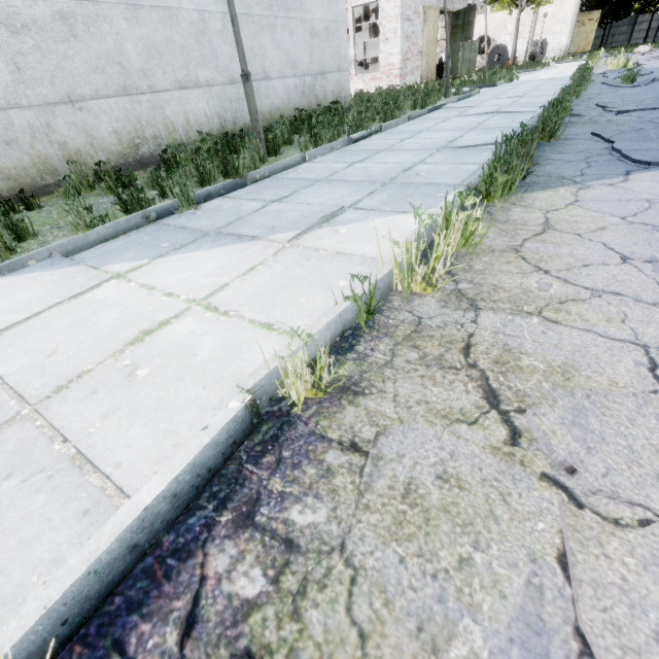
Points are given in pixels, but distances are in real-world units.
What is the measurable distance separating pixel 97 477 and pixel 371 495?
103 cm

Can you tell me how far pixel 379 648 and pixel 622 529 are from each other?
2.43 feet

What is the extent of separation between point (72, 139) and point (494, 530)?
26.9 ft

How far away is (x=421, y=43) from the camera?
20750mm

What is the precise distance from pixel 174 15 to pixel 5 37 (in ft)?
10.6

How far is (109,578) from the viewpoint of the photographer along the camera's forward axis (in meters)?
0.91

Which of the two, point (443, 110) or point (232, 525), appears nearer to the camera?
point (232, 525)

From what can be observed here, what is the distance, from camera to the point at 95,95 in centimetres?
607

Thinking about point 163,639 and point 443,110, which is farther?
point 443,110

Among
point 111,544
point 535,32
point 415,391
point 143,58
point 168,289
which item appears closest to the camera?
point 111,544

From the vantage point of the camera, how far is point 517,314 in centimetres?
173

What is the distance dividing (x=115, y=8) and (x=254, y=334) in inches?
314

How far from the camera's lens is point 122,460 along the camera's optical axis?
1.28m

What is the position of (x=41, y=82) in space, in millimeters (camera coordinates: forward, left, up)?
(5441, 4753, 4073)

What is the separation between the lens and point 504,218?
277 cm

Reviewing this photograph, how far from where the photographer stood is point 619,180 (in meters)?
3.21

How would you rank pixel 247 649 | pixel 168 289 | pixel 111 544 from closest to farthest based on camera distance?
pixel 247 649 < pixel 111 544 < pixel 168 289

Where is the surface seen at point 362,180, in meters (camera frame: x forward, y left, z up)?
(4.29, -0.44, 1.94)

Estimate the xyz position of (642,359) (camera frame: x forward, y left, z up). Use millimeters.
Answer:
(1397, -1325, -129)

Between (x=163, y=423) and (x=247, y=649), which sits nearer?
(x=247, y=649)

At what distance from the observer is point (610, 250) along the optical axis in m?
2.15

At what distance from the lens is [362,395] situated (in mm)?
1407

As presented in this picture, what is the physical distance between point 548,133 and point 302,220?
169 inches
